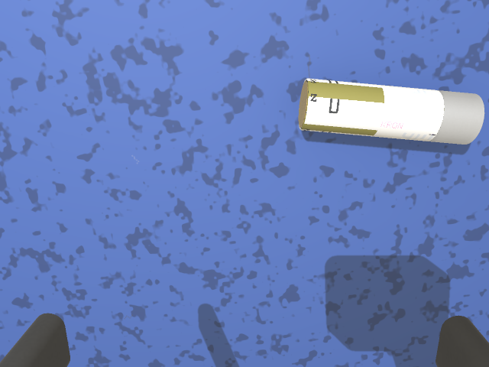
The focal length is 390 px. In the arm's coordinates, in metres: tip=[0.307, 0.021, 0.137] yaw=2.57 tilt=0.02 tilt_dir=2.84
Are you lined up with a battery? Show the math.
Battery: pixel (390, 112)
Spot straight below the gripper: (248, 199)
Error right in the image ~ 0.055 m
Error up in the image ~ 0.044 m
Image right, in the arm's axes = (cos(yaw), sin(yaw)) = (cos(2.57), sin(2.57)) = (-0.841, 0.541)
Image up, in the arm's axes = (-sin(yaw), cos(yaw)) = (-0.541, -0.841)
Move = error right * image right + error up * image up = 0.055 * (-0.841, 0.541) + 0.044 * (-0.541, -0.841) = (-0.070, -0.007) m
Goal = tip + move = (0.307, 0.021) + (-0.070, -0.007) = (0.237, 0.014) m
Length of the move = sqrt((-0.070)**2 + (-0.007)**2) = 0.070 m
Lined up (within 0.02 m)? 0.070 >= 0.02, so no
